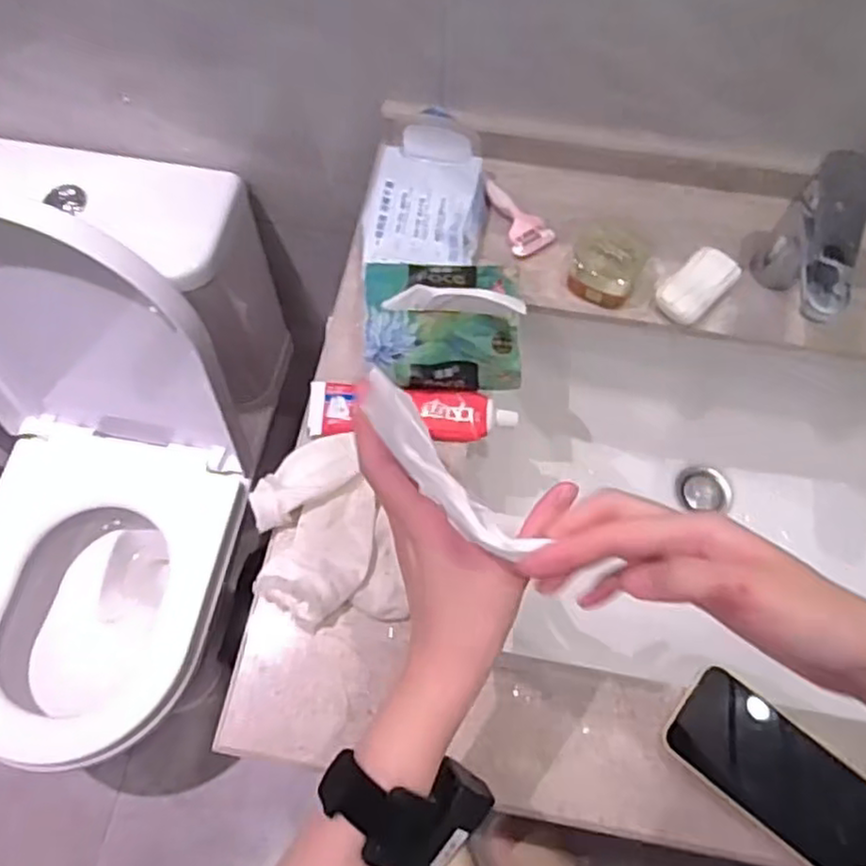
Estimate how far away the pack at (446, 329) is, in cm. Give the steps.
Opposite edges: (364, 327), (518, 327)
Actual size ≈ 12.7 cm
Apparent size = 518 − 364 = 154 px
Focal length ≈ 690 px
Depth = focal length × actual size / apparent size = 690 × 12.7 / 154 = 56.9 cm
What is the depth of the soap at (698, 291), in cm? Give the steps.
Opposite edges: (664, 316), (727, 254)
Actual size ≈ 8.0 cm
Apparent size = √((727 − 664)² + (316 − 254)²) = 88 px
Depth = focal length × actual size / apparent size = 690 × 8.0 / 88 = 62.7 cm
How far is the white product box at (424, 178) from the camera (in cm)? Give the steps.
Opposite edges: (424, 112), (424, 264)
Actual size ≈ 14.4 cm
Apparent size = 264 − 112 = 152 px
Depth = focal length × actual size / apparent size = 690 × 14.4 / 152 = 65.4 cm
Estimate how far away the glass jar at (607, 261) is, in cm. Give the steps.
Opposite edges: (621, 225), (586, 301)
Actual size ≈ 7.6 cm
Apparent size = √((621 − 586)² + (301 − 225)²) = 84 px
Depth = focal length × actual size / apparent size = 690 × 7.6 / 84 = 62.4 cm
